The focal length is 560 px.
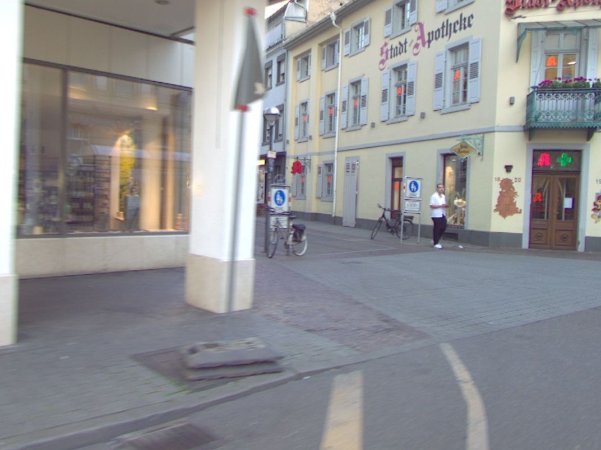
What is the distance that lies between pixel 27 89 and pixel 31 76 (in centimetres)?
22

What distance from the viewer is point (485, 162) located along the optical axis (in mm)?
20029

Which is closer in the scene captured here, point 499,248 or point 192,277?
point 192,277

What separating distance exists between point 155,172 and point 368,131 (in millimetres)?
15511

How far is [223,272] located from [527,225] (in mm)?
14284

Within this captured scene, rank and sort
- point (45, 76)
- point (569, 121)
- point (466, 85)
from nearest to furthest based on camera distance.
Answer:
point (45, 76)
point (569, 121)
point (466, 85)

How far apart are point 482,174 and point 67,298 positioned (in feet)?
50.0

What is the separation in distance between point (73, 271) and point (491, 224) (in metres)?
14.0

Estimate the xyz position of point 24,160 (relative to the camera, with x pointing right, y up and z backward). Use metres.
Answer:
(-7.32, 1.64, -14.02)

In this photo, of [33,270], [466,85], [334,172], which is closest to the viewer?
[33,270]

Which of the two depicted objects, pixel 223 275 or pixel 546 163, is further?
pixel 546 163

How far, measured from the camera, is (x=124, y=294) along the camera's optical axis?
7.45 metres

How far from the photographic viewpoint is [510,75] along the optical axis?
60.1 ft

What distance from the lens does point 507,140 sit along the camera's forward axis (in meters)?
18.5

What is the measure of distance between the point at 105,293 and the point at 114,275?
1.52 meters

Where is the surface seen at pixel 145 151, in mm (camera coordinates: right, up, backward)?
(-3258, 1484, -11351)

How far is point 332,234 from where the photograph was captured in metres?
20.9

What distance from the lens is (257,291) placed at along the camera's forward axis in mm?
8382

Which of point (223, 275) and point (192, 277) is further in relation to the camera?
point (192, 277)

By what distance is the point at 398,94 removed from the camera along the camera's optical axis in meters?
23.7

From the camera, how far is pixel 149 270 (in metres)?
9.66

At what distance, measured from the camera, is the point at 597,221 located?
18218 millimetres

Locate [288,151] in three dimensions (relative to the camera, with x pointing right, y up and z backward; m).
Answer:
(-0.79, 4.29, -33.89)
